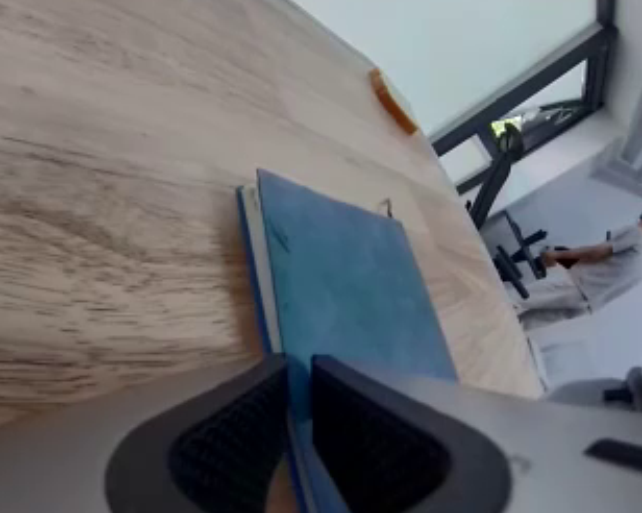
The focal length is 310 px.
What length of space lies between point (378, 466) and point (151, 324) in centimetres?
7.7

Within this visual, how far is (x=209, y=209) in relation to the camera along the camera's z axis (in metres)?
0.123

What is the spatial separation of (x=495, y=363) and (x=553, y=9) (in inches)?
60.90

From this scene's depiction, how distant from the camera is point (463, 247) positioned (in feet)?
1.402

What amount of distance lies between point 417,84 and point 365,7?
0.503m

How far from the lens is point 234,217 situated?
131 mm

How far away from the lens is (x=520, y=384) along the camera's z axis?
38.3 cm

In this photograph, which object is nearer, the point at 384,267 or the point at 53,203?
the point at 53,203

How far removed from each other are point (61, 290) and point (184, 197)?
0.058 metres

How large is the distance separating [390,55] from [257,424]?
1252 millimetres

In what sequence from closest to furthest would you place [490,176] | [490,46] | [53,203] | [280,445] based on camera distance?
[53,203] → [280,445] → [490,46] → [490,176]

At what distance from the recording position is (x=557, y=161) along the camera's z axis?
1.980 meters

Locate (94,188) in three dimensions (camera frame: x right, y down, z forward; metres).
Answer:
(-0.074, -0.020, 0.087)

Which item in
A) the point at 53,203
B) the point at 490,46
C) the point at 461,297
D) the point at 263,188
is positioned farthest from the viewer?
the point at 490,46

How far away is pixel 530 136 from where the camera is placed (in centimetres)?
201.9

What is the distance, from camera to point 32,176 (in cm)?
7.1

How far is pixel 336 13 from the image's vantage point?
794 millimetres

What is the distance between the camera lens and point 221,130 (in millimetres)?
147

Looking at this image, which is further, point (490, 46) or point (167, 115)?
point (490, 46)

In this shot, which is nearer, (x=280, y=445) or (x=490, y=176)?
(x=280, y=445)

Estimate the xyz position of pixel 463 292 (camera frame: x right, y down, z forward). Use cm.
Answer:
(15.6, 4.3, 33.8)

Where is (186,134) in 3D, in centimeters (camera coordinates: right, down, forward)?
(-6.1, -5.4, 12.8)

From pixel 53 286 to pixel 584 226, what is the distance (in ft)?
9.548
